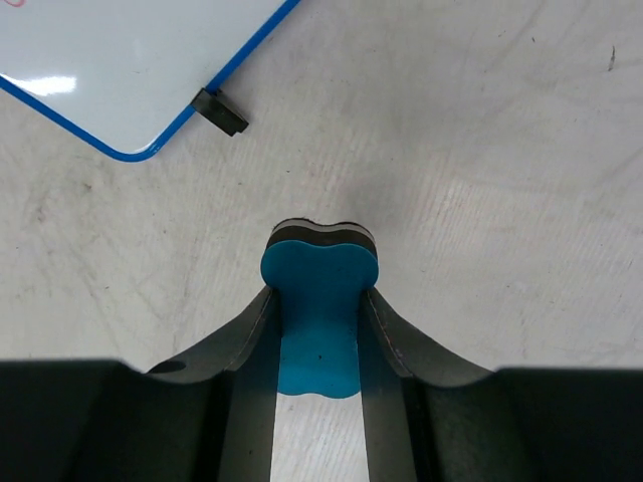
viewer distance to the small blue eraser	141 millimetres
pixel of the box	not in view
